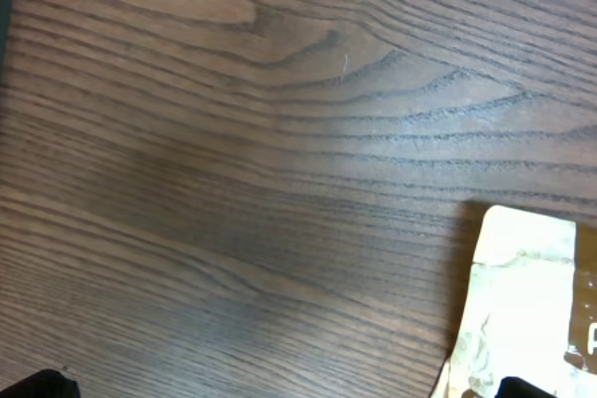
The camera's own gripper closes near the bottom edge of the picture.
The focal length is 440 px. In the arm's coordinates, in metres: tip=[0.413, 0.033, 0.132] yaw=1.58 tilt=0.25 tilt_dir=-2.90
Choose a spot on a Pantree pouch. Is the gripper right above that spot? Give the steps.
Pantree pouch: pixel (581, 322)
Spot straight below the gripper: (295, 249)
Offset right in the image ≈ 0.130 m
Offset up in the image ≈ -0.021 m
Image right, in the arm's axes = (cos(yaw), sin(yaw)) = (cos(1.58), sin(1.58)) = (-0.009, 1.000)
Image up, in the arm's axes = (-sin(yaw), cos(yaw)) = (-1.000, -0.009)
Move = offset right × image right + offset up × image up = 0.130 × (-0.009, 1.000) + (-0.021) × (-1.000, -0.009) = (0.020, 0.130) m
New position = tip + move = (0.413, 0.033) + (0.020, 0.130) = (0.433, 0.163) m
Distance to move = √(0.020² + 0.130²) = 0.132 m
Lined up (within 0.02 m)? 0.132 ≥ 0.02, so no
